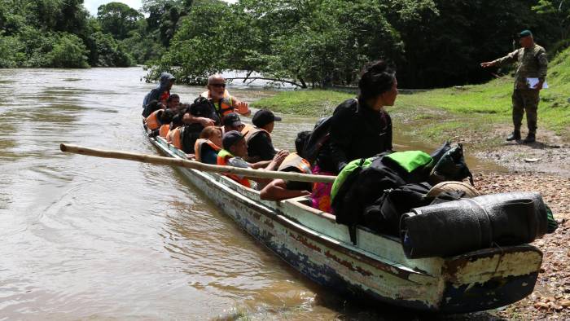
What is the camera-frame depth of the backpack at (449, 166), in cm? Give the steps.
Edges: (430, 175), (472, 175)
Physical span across the line of sight ~ 29.3 cm
Span in pixels = 472 - 430 = 42 px
Focal length ~ 540 px
Distance from the camera = focal length * physical span / span in pixels = 540 * 29.3 / 42 = 376.7 cm
